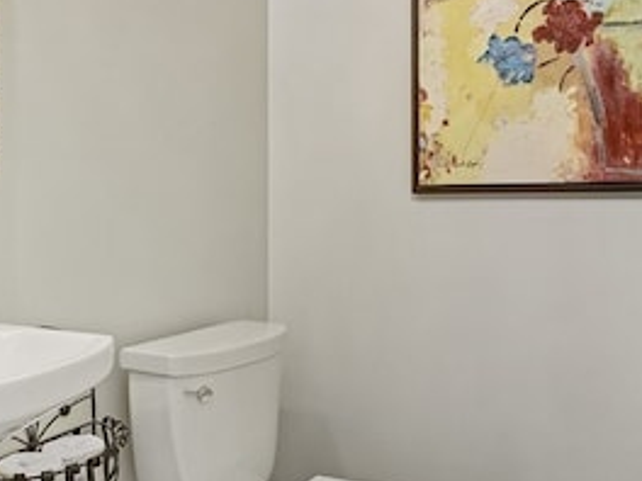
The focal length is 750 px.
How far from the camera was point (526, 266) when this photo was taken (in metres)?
1.87

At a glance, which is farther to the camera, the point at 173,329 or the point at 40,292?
the point at 173,329

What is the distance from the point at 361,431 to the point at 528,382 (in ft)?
1.50

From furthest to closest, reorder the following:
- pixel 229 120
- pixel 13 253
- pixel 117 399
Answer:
pixel 229 120 > pixel 117 399 > pixel 13 253

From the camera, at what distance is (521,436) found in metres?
1.90

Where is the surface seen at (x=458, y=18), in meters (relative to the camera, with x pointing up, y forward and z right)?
(0.55, 1.89, 0.32)

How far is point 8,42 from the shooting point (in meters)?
1.33

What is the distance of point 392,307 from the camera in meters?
2.02

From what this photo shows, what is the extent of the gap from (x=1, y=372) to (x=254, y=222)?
1.08 metres

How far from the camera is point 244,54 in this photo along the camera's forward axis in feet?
6.68

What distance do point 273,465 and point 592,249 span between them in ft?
3.04

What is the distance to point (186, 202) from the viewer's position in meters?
1.82

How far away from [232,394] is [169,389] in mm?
177

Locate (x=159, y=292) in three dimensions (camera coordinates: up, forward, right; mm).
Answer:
(-121, 1733, -383)

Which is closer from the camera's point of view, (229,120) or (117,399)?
(117,399)

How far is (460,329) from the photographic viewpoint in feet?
6.37

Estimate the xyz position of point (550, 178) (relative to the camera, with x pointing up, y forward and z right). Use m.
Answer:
(0.15, 1.82, 0.50)

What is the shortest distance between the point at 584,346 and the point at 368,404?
55cm

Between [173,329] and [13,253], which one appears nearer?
[13,253]

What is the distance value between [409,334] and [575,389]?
390 millimetres

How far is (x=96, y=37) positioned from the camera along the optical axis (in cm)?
153

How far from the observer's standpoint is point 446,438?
6.47 feet

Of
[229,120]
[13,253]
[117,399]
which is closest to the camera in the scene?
[13,253]
